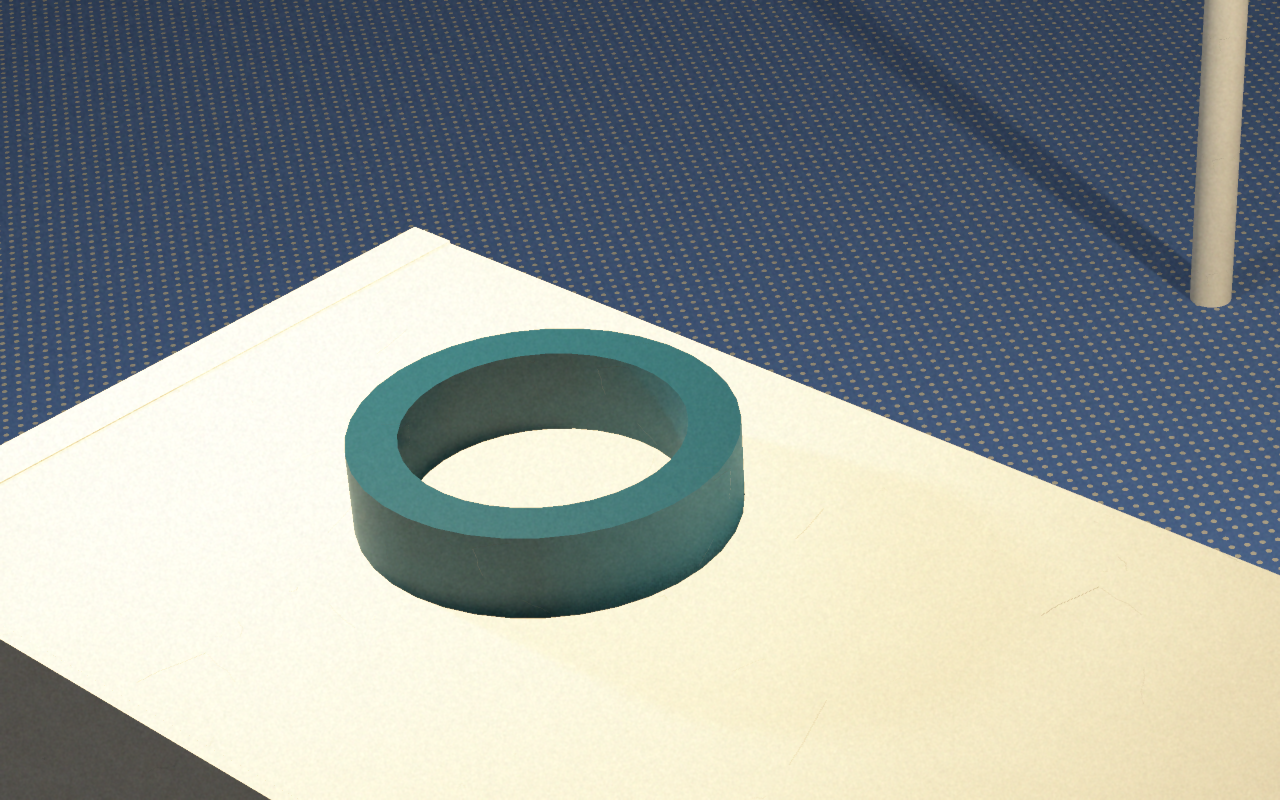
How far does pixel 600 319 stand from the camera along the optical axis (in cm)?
85.3

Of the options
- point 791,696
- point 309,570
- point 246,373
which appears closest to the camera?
point 791,696

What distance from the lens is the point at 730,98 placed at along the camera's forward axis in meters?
2.31

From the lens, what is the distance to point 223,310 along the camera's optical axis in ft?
6.76

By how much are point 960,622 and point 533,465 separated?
13.5 cm

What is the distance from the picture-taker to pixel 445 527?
2.360 ft

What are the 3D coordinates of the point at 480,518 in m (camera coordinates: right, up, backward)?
(-0.040, -0.029, -0.722)

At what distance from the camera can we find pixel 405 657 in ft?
2.34

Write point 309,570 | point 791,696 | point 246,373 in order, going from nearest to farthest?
point 791,696 → point 309,570 → point 246,373

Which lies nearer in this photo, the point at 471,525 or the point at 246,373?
the point at 471,525

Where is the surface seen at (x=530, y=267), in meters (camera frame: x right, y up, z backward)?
(-0.079, 0.095, -2.090)

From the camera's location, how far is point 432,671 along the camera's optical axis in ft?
2.33

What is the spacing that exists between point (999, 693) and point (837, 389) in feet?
4.06

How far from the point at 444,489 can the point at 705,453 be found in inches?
3.10

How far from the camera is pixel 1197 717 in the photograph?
26.66 inches

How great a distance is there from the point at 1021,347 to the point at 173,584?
1.27 m

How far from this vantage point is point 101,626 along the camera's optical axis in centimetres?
73.3

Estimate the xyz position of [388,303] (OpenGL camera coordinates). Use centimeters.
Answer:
(-7.5, 2.9, -86.8)

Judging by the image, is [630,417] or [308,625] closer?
[308,625]

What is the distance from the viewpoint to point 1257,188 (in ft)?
7.00

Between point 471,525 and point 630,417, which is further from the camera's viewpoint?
point 630,417

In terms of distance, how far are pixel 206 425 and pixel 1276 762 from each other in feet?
1.03

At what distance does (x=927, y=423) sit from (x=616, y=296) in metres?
0.28
